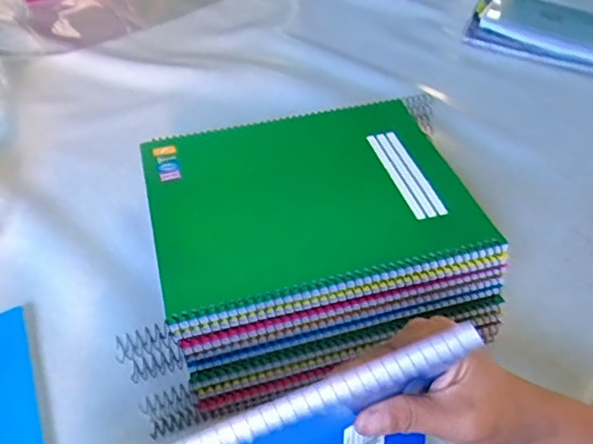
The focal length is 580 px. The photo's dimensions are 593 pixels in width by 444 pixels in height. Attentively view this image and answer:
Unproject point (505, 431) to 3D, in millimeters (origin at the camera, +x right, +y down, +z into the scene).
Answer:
(109, 109, 301)

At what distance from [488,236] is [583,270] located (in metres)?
0.169

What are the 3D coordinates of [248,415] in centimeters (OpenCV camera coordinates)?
(-1.9, 7.7, 23.1)

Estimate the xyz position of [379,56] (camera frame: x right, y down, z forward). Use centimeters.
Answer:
(12.3, -24.7, 85.1)

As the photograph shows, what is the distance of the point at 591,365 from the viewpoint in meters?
0.469

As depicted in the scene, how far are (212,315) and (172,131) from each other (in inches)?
15.02

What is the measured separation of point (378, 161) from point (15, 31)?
0.728 metres

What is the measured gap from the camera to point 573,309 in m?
0.512

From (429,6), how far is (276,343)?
2.482 feet

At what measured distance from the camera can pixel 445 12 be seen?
0.966 meters

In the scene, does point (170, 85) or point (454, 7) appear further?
point (454, 7)

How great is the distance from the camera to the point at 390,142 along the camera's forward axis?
507 mm

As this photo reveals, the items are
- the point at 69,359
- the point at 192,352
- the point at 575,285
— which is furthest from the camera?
the point at 575,285

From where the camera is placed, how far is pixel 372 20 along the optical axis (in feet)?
3.078

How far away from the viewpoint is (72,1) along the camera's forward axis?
98.6 cm

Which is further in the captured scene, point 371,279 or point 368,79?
point 368,79

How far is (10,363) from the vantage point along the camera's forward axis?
1.538 ft

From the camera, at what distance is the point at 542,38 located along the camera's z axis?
82.7 cm

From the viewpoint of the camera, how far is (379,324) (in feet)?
1.425

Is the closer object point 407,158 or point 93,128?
point 407,158

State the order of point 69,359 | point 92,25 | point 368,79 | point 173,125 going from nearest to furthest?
point 69,359, point 173,125, point 368,79, point 92,25

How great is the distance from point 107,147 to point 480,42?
538 millimetres

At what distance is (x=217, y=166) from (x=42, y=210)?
222mm
